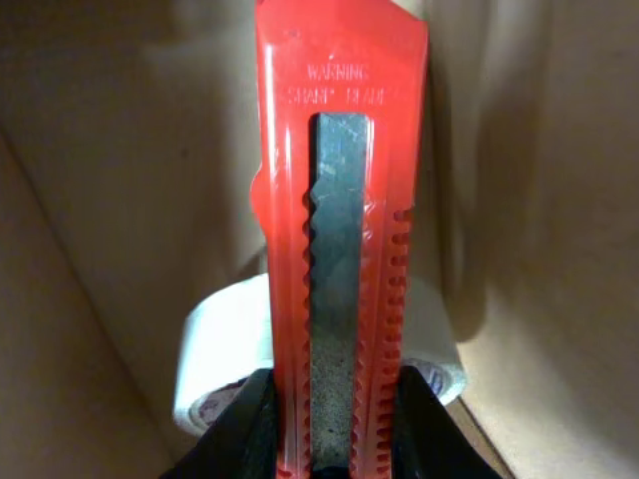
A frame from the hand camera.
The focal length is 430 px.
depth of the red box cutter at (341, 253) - 7 cm
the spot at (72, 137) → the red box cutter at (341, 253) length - 10 cm
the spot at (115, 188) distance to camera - 14 cm
